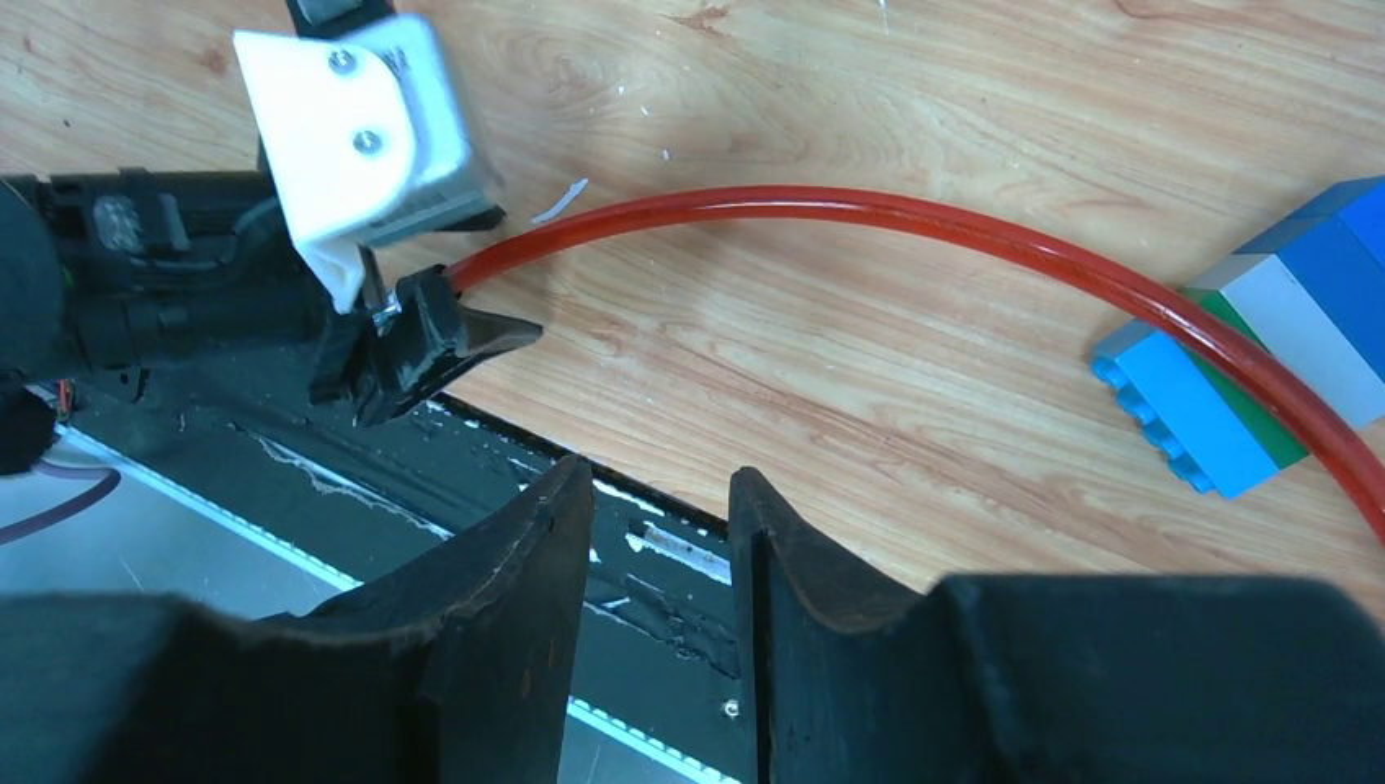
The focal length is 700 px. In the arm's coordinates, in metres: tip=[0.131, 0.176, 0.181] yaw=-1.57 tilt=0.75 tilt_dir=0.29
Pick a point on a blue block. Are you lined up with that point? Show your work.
Blue block: at (1194, 428)
Going straight down, the gripper lands at: (775, 368)
Error right in the picture ≈ 0.151 m
Error up in the picture ≈ -0.013 m
Picture right, in the arm's axes = (cos(yaw), sin(yaw)) = (cos(-1.57), sin(-1.57)) = (0.001, -1.000)
Picture up, in the arm's axes = (-sin(yaw), cos(yaw)) = (1.000, 0.001)
Move = error right × picture right + error up × picture up = 0.151 × (0.001, -1.000) + (-0.013) × (1.000, 0.001) = (-0.013, -0.151) m
Target = tip + move = (0.131, 0.176) + (-0.013, -0.151) = (0.118, 0.025) m
Length of the move = √((-0.013)² + (-0.151)²) = 0.152 m
Lined up (within 0.02 m)? 0.152 ≥ 0.02, so no
